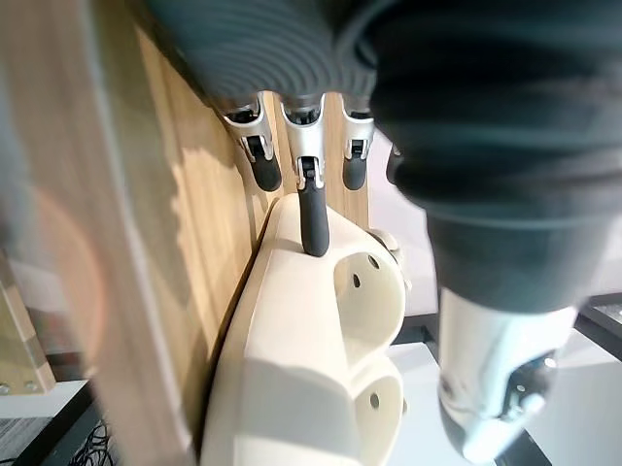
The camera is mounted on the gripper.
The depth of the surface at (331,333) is 4.0 in.
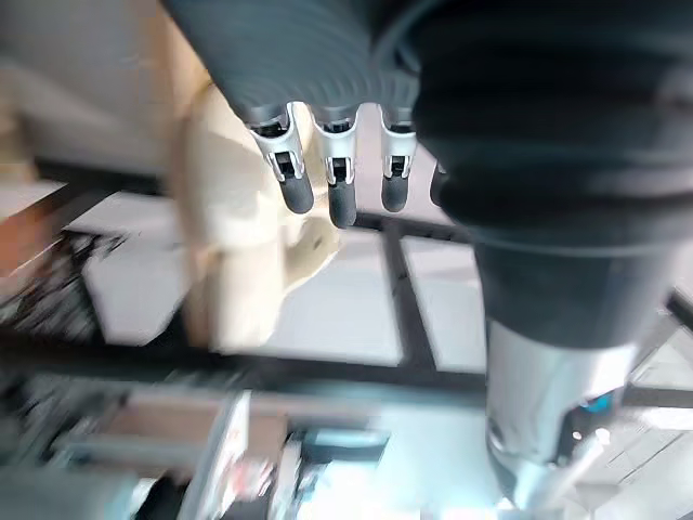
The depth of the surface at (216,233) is 6.1 in.
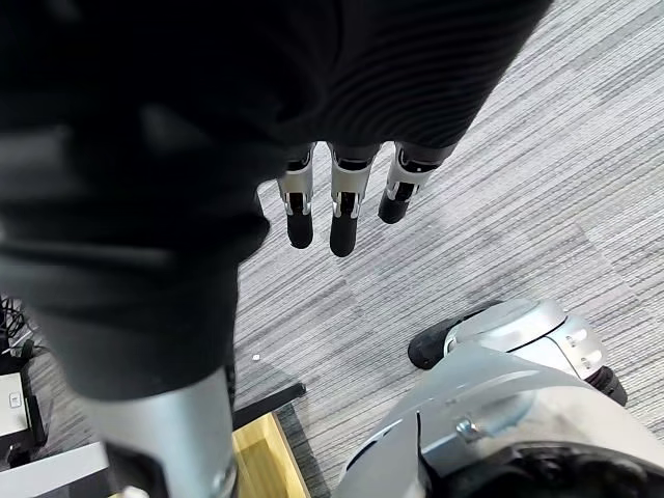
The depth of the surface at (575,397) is 5.1 in.
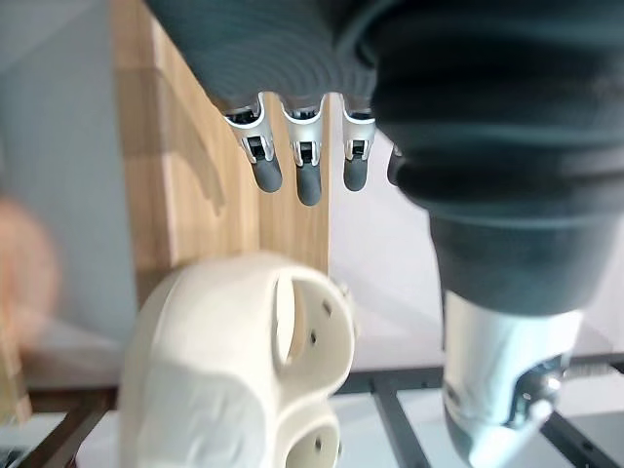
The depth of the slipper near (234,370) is 3.8 in.
